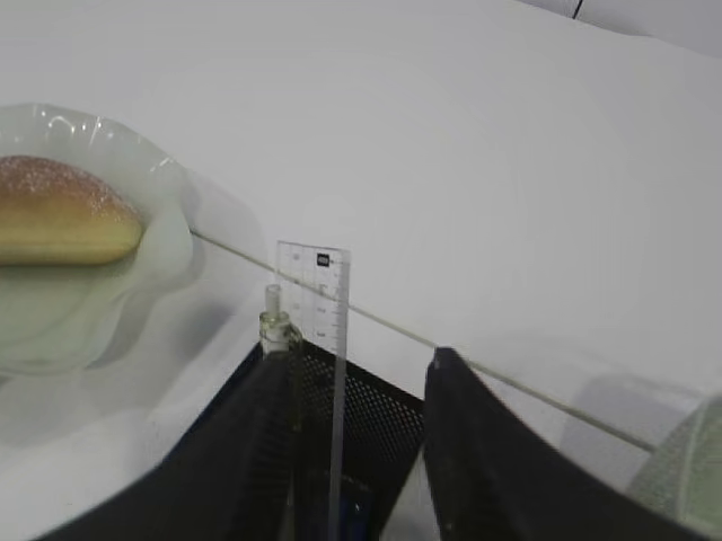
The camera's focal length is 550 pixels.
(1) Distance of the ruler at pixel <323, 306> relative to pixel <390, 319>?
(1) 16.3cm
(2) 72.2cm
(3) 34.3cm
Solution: 1
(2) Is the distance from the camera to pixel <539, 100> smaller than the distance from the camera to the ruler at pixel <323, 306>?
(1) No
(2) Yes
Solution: 1
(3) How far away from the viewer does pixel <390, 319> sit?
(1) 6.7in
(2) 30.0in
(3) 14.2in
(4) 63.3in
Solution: 3
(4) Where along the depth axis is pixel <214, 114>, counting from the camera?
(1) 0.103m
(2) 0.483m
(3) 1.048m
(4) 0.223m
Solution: 2
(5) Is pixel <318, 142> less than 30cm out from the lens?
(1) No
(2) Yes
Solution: 1
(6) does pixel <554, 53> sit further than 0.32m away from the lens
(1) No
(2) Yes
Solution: 2
